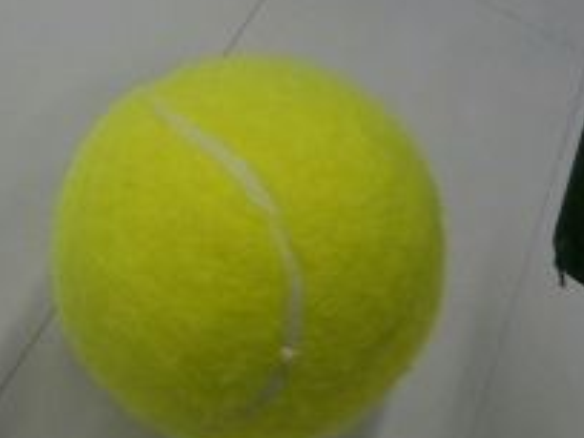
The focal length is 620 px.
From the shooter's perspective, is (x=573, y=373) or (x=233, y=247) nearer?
(x=233, y=247)

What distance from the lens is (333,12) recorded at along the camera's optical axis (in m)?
0.177

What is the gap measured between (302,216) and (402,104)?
0.328ft

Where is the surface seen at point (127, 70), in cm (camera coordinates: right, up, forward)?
(-4.2, 3.8, 15.3)

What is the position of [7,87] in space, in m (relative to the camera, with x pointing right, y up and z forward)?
(-0.070, 0.032, 0.143)

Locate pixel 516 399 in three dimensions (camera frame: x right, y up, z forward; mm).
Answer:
(49, -40, 149)

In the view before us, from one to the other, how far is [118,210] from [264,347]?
0.087 ft

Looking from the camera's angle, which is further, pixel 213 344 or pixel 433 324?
pixel 433 324

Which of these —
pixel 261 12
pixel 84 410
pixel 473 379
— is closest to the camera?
pixel 84 410

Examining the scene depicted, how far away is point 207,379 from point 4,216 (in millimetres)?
76

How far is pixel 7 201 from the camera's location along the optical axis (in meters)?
0.133

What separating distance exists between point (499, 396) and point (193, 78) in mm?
102

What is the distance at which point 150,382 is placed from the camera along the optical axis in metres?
0.085

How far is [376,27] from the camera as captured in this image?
0.179 m

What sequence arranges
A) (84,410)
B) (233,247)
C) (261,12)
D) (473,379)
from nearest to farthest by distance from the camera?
(233,247), (84,410), (473,379), (261,12)

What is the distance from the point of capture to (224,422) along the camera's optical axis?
0.086m

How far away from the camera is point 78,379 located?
0.124 meters

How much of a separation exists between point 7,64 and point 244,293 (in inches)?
4.11

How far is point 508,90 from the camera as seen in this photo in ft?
0.599

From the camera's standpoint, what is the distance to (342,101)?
0.093m

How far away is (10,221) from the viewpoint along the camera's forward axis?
0.132m

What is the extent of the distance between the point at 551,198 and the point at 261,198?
0.116 metres

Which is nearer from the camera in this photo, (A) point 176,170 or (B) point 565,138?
(A) point 176,170
